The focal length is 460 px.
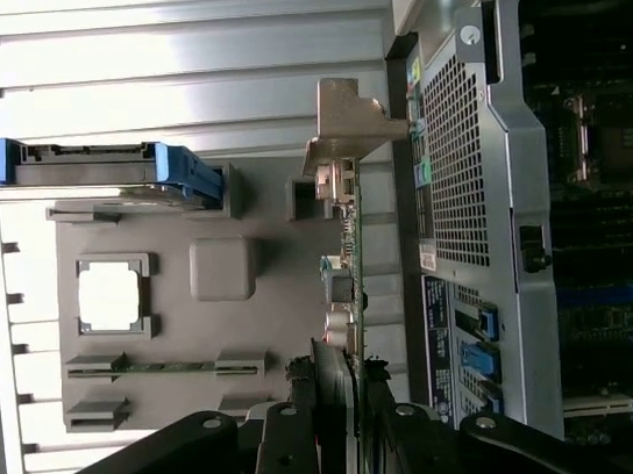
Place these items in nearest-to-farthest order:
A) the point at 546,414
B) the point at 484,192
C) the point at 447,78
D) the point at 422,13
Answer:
the point at 546,414, the point at 484,192, the point at 447,78, the point at 422,13

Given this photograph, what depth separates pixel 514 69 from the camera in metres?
0.205

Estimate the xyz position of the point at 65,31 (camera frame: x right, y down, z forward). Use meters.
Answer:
(-0.196, -0.160, 0.354)

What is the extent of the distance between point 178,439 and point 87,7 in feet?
1.227

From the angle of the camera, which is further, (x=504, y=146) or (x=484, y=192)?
(x=484, y=192)

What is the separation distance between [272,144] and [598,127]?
24.3cm

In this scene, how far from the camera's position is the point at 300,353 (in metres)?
0.353

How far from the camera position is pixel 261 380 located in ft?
1.153

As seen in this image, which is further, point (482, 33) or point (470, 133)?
point (470, 133)

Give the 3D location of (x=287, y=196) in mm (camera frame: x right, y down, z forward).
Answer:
(-20, -27, 315)

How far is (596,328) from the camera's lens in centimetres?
34.4

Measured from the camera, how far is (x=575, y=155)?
33.9cm

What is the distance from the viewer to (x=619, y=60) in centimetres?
34.0

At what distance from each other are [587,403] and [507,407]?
17.1 cm

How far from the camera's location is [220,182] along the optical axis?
30.9cm

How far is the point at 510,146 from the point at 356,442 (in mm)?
133

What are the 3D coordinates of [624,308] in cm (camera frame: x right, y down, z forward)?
(23.2, 5.4, 34.4)

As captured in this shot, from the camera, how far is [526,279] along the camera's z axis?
191mm

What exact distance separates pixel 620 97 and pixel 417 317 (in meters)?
0.223

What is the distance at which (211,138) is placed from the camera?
35.6 cm

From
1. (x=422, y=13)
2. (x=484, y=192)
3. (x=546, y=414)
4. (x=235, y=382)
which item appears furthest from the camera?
(x=235, y=382)

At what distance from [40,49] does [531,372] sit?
402mm

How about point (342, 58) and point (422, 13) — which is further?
point (342, 58)
